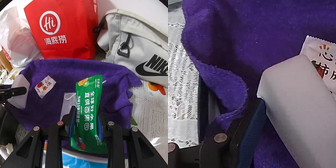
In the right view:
How distant is the point at [327, 76] from the purple towel at [311, 18]? About 7.1 cm
What's the range from the camera to the plain white packet at [308, 117]? About 9.8 cm
What is the depth value of the purple towel at [311, 18]? About 18.6 cm
Looking at this photo, what's the depth of the point at [327, 76]? About 16.3 cm
